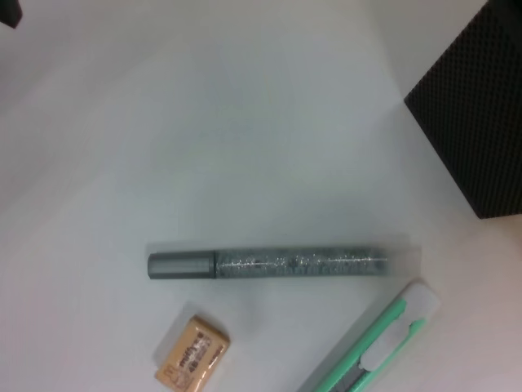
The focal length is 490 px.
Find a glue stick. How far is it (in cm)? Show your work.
Location: (278, 264)
Endpoints: (147, 264), (419, 258)
Size in pixels = √((419 − 147)² + (264 − 258)²) = 272 px
Real size ≈ 13.2 cm
Distance = focal length × real size ÷ size in pixels = 490 × 13.2 ÷ 272 = 23.8 cm
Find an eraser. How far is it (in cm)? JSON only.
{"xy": [194, 363], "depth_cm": 23.2}
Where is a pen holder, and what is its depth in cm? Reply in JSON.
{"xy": [476, 114], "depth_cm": 19.5}
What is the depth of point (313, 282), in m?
0.24
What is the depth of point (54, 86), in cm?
25.8
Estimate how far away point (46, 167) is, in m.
0.25
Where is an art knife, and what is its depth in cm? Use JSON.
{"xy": [375, 348], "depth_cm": 23.0}
